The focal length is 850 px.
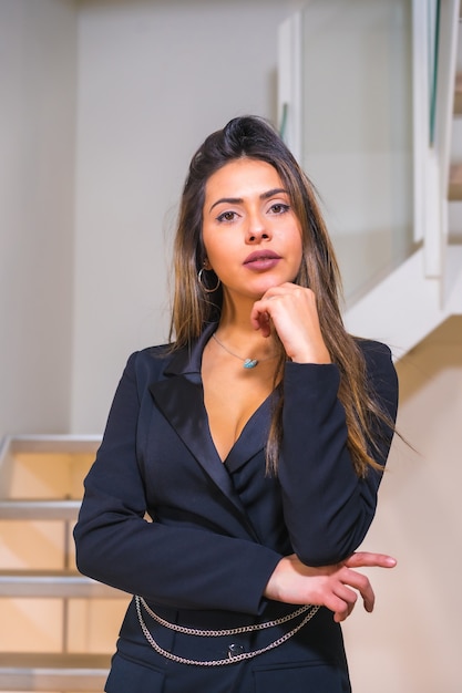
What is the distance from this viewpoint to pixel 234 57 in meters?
4.34

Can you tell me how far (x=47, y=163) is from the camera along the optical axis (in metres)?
3.95

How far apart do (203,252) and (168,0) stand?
3.41m

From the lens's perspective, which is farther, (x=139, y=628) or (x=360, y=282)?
(x=360, y=282)

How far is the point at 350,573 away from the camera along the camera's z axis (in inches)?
44.6

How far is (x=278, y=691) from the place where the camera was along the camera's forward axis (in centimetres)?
112

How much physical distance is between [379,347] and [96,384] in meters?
3.10

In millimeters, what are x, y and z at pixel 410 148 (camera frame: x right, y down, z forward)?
(727, -801, 3424)

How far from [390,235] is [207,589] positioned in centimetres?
250

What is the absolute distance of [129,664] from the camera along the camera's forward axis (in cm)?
119

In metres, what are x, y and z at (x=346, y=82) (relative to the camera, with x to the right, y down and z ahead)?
(0.48, -1.10, 3.53)

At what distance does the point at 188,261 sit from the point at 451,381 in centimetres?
237

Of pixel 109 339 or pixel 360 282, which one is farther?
pixel 109 339

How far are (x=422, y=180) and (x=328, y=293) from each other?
2086 mm

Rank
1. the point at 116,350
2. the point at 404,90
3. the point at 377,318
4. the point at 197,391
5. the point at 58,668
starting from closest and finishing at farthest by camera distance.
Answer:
1. the point at 197,391
2. the point at 58,668
3. the point at 377,318
4. the point at 404,90
5. the point at 116,350

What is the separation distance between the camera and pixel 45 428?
12.7 ft

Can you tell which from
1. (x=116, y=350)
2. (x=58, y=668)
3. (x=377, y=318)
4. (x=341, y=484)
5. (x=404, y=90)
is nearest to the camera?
(x=341, y=484)

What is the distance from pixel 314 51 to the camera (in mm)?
3506

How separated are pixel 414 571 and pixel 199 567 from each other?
8.49 ft

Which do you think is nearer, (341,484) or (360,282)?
(341,484)

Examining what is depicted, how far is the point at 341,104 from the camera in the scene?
11.5 ft

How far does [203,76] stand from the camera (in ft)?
14.3

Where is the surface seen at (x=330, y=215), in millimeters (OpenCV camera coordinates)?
(399, -525, 3381)
